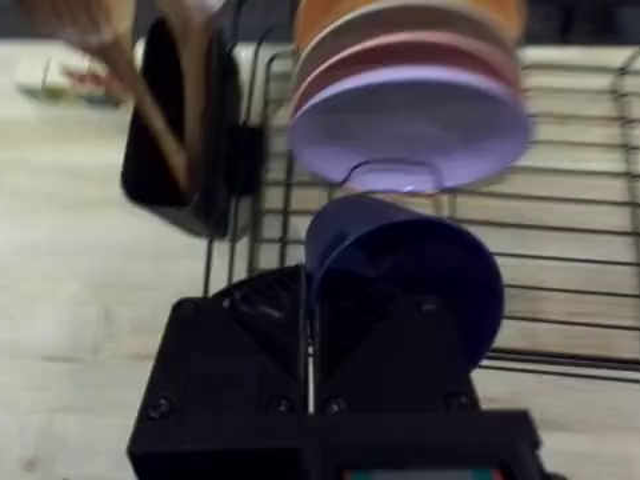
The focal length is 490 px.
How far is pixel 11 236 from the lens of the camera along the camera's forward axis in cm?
43.8

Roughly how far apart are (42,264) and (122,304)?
0.085m

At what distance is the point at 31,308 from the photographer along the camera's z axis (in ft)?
1.383

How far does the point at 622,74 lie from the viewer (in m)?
0.490

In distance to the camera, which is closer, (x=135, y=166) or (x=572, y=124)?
(x=135, y=166)

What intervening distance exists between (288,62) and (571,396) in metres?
0.398

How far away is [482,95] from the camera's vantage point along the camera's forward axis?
0.326 meters

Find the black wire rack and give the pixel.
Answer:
[618, 267]

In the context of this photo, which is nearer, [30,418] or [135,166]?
[135,166]

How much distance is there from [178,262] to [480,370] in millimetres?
278

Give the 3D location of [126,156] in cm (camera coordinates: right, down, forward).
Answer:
(-13.1, -5.6, 32.5)

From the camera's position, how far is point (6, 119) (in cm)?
46.9

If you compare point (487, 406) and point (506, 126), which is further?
point (487, 406)

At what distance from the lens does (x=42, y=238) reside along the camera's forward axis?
438 millimetres

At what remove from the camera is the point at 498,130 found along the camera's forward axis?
359 mm

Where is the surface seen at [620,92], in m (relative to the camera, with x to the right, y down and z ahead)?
(0.294, -0.145, 0.486)

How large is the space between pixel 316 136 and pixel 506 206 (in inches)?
7.53

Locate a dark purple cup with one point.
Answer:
(406, 267)

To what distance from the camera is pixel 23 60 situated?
45.4cm

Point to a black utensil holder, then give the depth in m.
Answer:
(178, 134), 0.377 m
